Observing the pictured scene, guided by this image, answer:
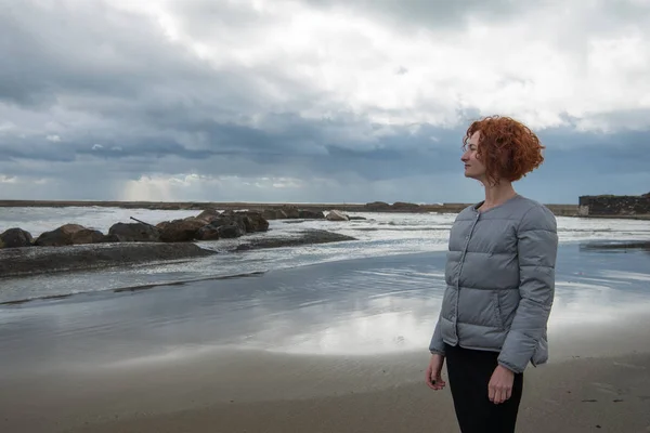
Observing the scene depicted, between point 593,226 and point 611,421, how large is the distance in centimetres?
3777

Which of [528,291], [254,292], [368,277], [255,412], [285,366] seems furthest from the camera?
[368,277]

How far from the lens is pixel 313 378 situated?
16.8ft

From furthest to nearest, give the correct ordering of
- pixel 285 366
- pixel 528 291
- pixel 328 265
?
pixel 328 265 → pixel 285 366 → pixel 528 291

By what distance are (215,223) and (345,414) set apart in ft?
77.6

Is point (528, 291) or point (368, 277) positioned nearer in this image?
point (528, 291)

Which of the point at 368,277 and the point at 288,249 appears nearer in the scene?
the point at 368,277

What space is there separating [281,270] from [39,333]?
7362 millimetres

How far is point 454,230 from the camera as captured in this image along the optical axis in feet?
9.13

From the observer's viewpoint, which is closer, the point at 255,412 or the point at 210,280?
the point at 255,412

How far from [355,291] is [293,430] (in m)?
6.52

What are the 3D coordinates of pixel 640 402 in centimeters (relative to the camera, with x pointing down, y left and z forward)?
(156, -266, 442)

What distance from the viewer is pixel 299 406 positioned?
440 cm

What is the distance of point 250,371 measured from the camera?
17.6 feet

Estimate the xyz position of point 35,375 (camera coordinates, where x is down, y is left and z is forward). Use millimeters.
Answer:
(1603, 2926, 5305)

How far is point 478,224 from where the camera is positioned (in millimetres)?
2631

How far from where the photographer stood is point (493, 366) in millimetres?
2547

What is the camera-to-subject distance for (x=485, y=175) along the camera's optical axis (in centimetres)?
268

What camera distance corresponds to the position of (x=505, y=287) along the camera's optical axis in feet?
8.16

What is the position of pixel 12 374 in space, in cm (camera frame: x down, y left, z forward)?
(161, 319, 536)

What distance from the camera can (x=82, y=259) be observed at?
48.5ft

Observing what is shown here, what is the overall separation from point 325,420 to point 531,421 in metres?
1.59

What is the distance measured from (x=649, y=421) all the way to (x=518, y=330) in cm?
252
